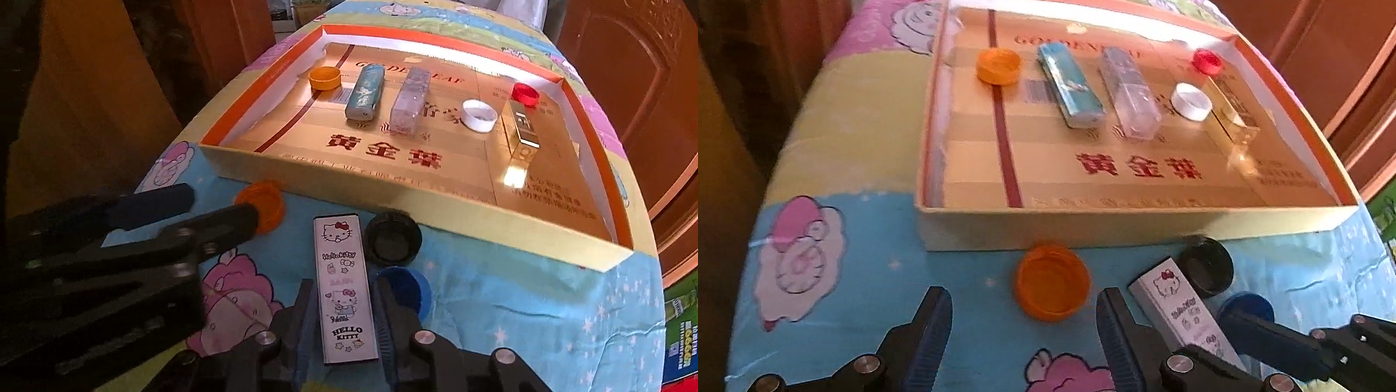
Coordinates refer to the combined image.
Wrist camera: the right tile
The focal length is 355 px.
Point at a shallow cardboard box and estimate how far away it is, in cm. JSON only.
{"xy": [1148, 221], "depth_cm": 14.5}
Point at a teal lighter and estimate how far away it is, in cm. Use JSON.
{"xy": [1071, 86], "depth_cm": 20.8}
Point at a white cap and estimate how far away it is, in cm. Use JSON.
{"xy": [1192, 102], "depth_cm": 23.0}
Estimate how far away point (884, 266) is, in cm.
14.0
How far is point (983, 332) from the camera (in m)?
0.133
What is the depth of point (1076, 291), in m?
0.142
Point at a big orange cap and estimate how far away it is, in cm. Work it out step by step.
Pixel: (1051, 281)
Opposite edges: (1022, 311), (1077, 255)
Span in pixels = sqrt((1077 - 1022)^2 + (311 - 255)^2) = 78 px
Real span ≈ 3.3 cm
Distance from the camera = focal length * real span / span in pixels = 355 * 3.3 / 78 = 15.0 cm
